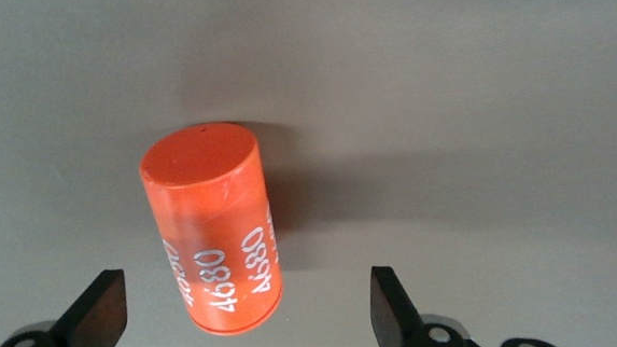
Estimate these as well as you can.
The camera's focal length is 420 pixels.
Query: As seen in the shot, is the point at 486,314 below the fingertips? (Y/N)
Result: Y
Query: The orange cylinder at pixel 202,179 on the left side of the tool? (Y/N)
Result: Y
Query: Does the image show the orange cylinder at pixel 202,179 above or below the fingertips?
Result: above
